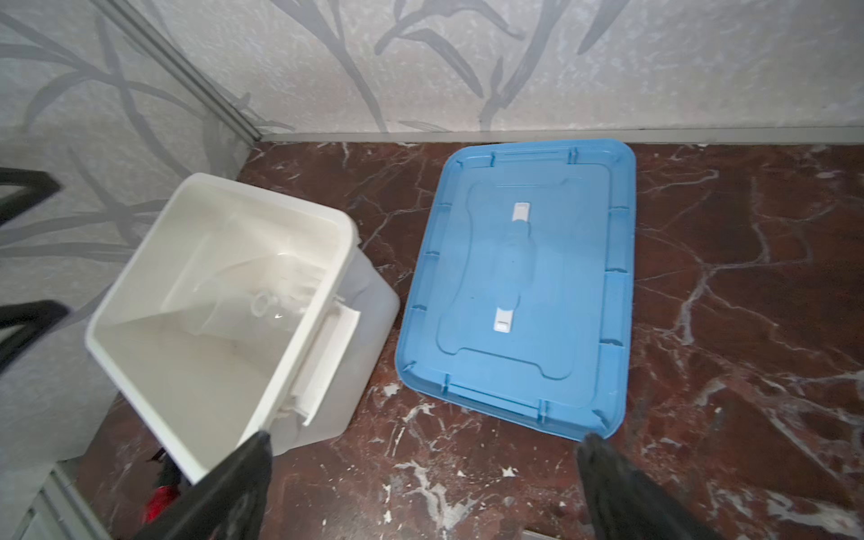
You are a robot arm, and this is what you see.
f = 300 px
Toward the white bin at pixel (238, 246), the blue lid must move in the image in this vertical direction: up.
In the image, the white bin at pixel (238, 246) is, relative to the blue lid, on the left.
